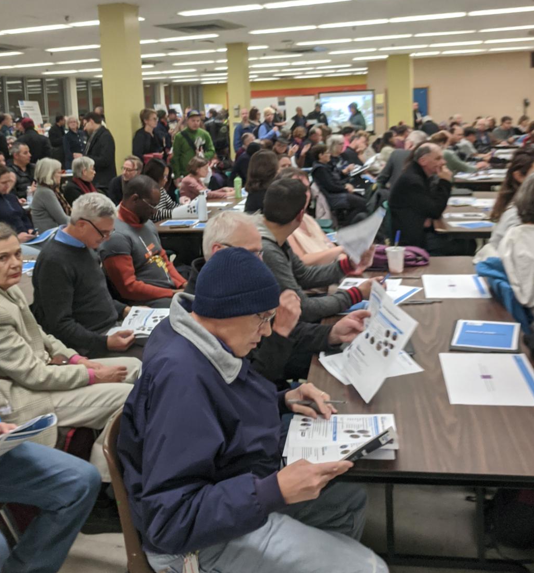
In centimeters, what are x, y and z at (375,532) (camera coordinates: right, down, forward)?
(39, 88, 236)

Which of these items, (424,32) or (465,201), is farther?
(424,32)

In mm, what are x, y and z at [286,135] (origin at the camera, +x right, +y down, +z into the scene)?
(361, -2757, 12021)

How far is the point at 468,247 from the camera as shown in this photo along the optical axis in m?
5.08

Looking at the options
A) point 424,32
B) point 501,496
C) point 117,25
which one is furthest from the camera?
point 424,32

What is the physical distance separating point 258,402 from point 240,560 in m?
0.35

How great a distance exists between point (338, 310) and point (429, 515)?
851 mm

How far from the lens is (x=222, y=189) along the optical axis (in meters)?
7.10

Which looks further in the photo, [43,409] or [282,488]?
[43,409]

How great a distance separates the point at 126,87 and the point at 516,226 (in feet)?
25.7

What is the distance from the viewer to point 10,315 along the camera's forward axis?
2.27 meters

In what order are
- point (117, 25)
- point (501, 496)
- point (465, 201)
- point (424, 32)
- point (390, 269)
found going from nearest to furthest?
point (501, 496), point (390, 269), point (465, 201), point (117, 25), point (424, 32)

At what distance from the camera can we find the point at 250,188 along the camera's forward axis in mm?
4612

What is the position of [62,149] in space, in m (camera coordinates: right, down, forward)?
(-3.48, -2.33, 11.19)

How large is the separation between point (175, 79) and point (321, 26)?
40.5 feet

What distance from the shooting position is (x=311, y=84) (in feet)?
85.4

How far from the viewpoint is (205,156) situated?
9193 mm

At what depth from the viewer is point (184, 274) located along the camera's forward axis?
4.67 m

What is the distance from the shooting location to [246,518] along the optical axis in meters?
1.26

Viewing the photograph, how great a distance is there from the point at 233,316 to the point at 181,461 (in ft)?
1.10

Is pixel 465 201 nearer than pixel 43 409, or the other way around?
pixel 43 409

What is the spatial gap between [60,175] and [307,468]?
4.85 metres

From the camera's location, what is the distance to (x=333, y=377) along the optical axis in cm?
202
